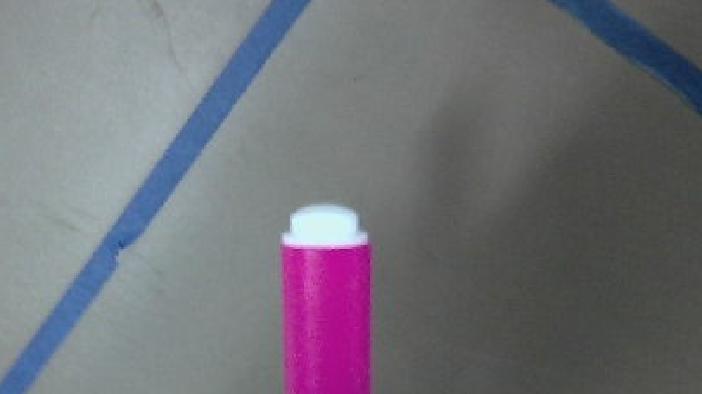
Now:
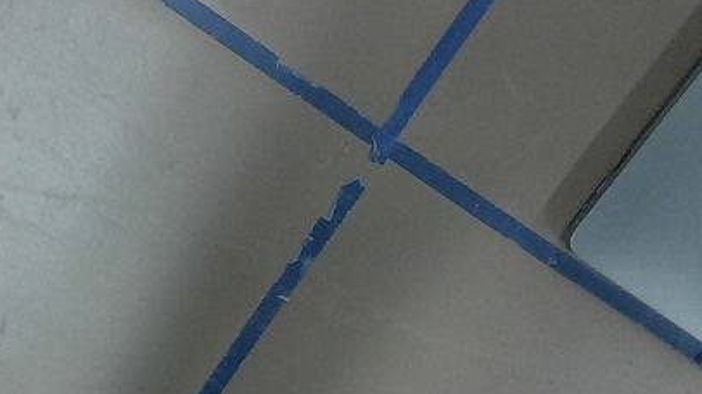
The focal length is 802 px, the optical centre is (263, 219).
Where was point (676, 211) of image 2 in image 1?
out of view
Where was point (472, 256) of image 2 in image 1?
out of view
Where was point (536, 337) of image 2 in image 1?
out of view
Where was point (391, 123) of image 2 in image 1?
out of view
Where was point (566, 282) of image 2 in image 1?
out of view
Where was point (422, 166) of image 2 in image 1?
out of view
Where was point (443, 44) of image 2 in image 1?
out of view
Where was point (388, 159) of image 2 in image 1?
out of view
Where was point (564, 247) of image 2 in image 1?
out of view
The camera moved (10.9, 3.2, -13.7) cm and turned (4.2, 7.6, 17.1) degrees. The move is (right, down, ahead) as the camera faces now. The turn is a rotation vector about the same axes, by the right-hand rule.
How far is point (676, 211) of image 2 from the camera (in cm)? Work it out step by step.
In image 1: out of view, so can't triangulate
Depth ≈ 41.7 cm
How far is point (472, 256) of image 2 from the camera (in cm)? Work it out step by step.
In image 1: out of view, so can't triangulate
Depth ≈ 42.5 cm
